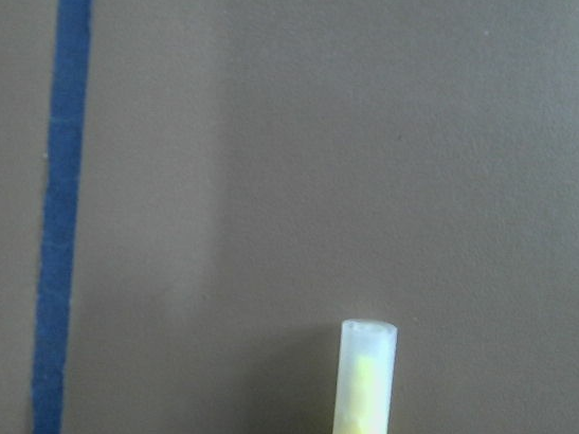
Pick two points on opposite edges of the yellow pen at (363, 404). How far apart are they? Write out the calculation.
True size ≈ 1.6 cm
Edges: (335, 402), (390, 407)
Size in pixels = √((390 - 335)² + (407 - 402)²) = 55 px
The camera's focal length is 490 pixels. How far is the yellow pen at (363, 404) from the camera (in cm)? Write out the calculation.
Distance from the camera = focal length × true size / size in pixels = 490 × 1.6 / 55 = 14.3 cm
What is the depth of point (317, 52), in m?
0.140
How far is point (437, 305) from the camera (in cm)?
14.7
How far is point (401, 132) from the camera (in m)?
0.143
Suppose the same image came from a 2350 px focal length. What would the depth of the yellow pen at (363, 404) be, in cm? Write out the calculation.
Distance from the camera = focal length × true size / size in pixels = 2350 × 1.6 / 55 = 68.4 cm
